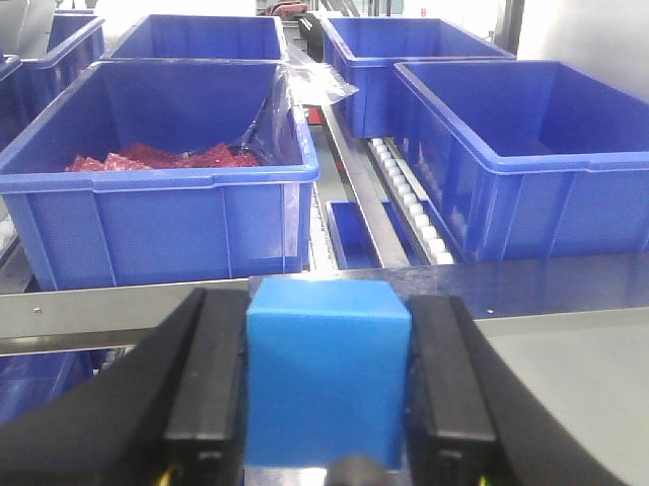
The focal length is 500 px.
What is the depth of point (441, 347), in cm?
9.5
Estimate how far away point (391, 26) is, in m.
1.36
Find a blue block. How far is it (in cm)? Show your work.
Location: (327, 395)
Endpoints: (326, 466), (329, 279)
Size in the image = sqrt((329 - 326)**2 + (466 - 279)**2) = 187 px
Physical size ~ 4.2 cm
Distance from the camera = focal length * physical size / size in the image = 500 * 4.2 / 187 = 11.2 cm
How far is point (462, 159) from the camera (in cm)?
66.4
